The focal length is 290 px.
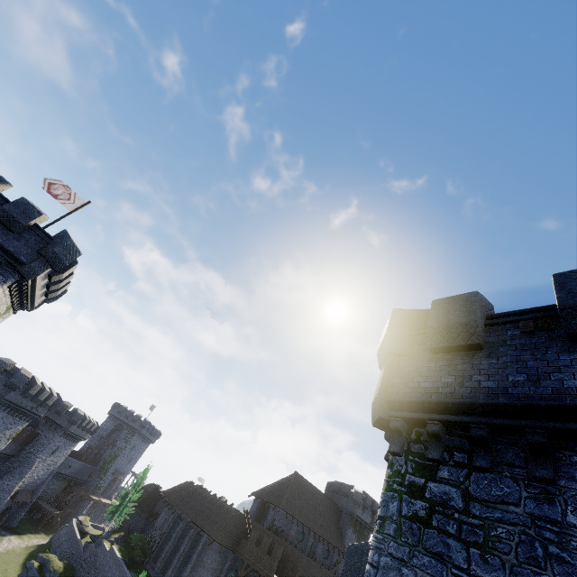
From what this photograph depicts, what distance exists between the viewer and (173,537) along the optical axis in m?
34.7

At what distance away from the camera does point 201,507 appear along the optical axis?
121 ft

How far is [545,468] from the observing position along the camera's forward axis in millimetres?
5375

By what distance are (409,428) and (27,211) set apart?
22.3 meters

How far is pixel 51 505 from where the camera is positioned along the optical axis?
2157 inches

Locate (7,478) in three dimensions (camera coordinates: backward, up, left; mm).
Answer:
(-42406, -27895, 41280)

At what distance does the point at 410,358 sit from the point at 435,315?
1.50 m

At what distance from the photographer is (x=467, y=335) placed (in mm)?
7730

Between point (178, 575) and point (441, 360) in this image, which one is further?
point (178, 575)

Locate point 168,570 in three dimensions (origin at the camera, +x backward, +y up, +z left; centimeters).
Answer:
(-3175, -3101, 1325)

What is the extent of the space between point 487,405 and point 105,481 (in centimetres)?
8748

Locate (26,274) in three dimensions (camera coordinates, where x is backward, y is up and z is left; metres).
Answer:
(-16.73, 0.81, 15.19)

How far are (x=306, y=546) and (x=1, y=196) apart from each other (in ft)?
168

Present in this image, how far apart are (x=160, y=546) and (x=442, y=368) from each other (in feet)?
147

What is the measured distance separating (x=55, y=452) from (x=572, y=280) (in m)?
67.8

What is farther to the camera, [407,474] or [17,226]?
[17,226]

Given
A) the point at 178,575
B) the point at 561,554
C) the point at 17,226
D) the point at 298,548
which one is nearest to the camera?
the point at 561,554

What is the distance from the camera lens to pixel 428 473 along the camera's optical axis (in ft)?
22.0

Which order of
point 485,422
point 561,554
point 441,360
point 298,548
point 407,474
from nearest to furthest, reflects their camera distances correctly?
point 561,554 < point 485,422 < point 407,474 < point 441,360 < point 298,548

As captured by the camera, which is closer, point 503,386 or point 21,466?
point 503,386

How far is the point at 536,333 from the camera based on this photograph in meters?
6.95

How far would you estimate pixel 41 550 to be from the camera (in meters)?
42.0

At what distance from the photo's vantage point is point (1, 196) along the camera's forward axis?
54.8 ft
